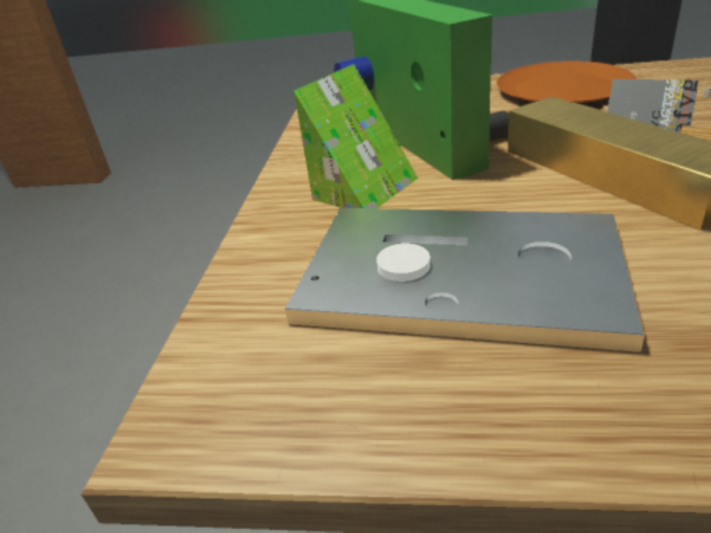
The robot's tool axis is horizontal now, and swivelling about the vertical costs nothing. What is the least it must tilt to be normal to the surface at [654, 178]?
0 deg
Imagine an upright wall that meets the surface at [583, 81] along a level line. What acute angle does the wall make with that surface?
89 deg
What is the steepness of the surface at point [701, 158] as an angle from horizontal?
0 deg
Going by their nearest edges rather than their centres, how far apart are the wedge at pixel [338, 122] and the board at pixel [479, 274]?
1.1 centimetres
